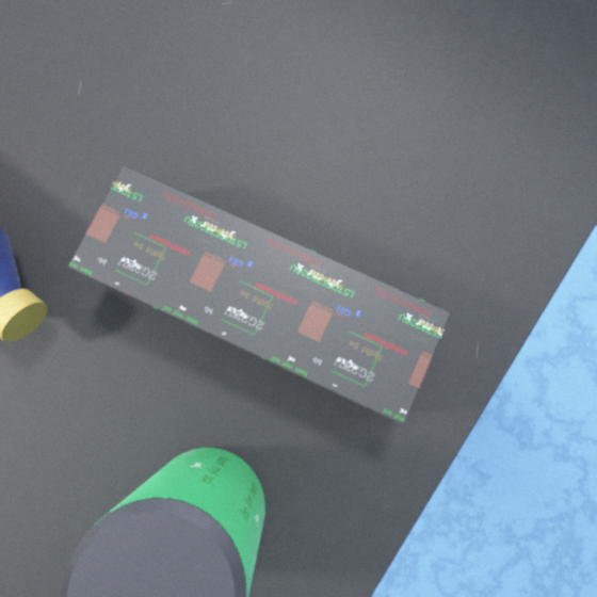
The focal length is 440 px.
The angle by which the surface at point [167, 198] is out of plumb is 90°.
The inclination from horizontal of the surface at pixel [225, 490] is 90°.
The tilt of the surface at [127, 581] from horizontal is 0°.
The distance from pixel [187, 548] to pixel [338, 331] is 12.4cm.
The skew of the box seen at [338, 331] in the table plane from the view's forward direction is 67°.
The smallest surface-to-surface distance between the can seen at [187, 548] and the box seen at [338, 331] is 6.4cm.
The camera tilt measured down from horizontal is 82°.
